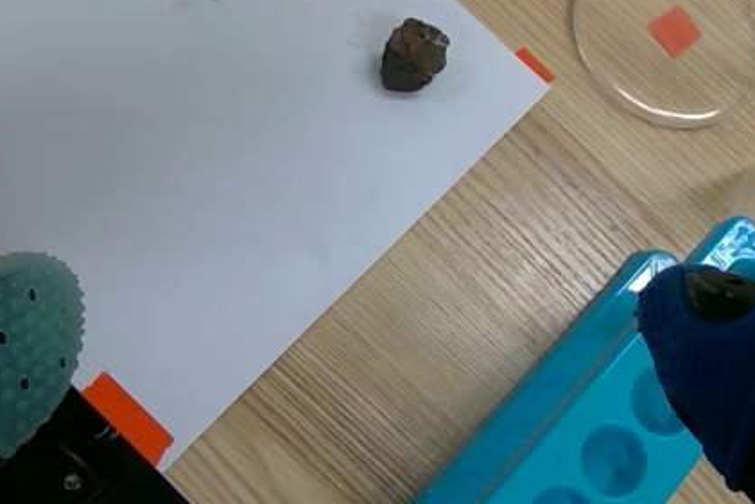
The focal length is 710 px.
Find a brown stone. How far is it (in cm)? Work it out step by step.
Location: (415, 49)
Edge pixels: (400, 90), (428, 24)
Apparent size = √((428 - 400)² + (90 - 24)²) = 72 px
Actual size ≈ 2.7 cm
Distance = focal length × actual size / apparent size = 710 × 2.7 / 72 = 26.6 cm
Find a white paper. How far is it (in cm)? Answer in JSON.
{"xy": [117, 85], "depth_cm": 26.5}
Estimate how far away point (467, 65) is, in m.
0.293
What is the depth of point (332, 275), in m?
0.263
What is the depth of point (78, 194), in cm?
25.3
